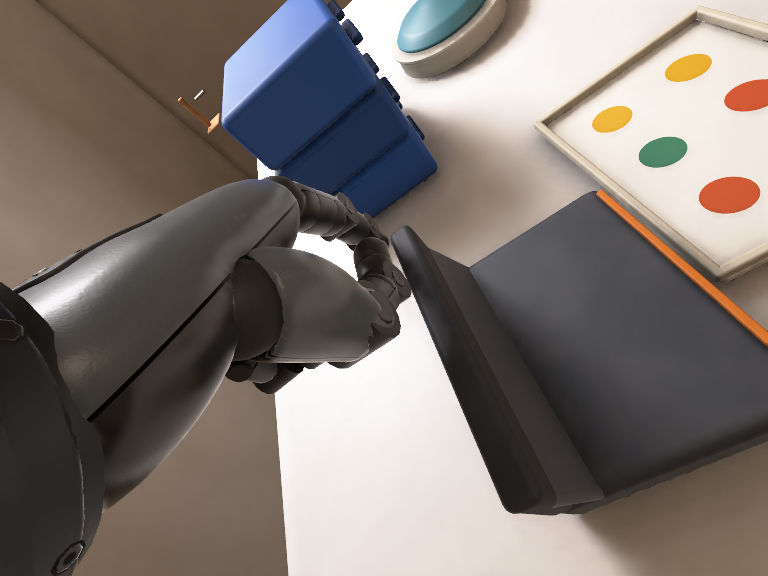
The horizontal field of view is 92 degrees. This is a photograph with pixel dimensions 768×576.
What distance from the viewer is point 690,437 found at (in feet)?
0.510

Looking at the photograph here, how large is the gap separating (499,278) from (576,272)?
44mm

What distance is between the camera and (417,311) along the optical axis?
33.0 centimetres

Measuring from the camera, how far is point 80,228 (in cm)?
104.1

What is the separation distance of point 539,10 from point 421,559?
1.821 feet

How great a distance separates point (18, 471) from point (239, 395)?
1265mm

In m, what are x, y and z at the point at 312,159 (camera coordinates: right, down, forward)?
(-0.068, -0.122, 0.355)

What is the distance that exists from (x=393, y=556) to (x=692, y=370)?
21.0 centimetres

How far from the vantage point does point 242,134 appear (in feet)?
1.073

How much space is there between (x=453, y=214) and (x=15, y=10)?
1887 mm

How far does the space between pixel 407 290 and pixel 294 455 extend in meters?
0.245

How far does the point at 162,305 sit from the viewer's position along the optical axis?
63 mm

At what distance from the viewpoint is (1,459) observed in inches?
1.51

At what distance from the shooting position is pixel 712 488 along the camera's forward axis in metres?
0.182

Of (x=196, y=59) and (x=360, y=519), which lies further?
(x=196, y=59)

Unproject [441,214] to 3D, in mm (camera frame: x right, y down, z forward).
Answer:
(57, -73, 369)

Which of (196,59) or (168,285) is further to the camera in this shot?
(196,59)

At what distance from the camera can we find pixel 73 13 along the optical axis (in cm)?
148.3

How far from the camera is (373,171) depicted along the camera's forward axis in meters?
0.377

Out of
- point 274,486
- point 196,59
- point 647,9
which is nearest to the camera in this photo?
point 647,9

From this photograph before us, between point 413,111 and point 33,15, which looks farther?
point 33,15

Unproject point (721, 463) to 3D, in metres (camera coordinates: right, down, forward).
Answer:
(0.167, 0.087, 0.185)

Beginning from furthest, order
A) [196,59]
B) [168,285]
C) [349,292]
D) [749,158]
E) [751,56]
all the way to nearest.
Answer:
[196,59]
[751,56]
[749,158]
[349,292]
[168,285]
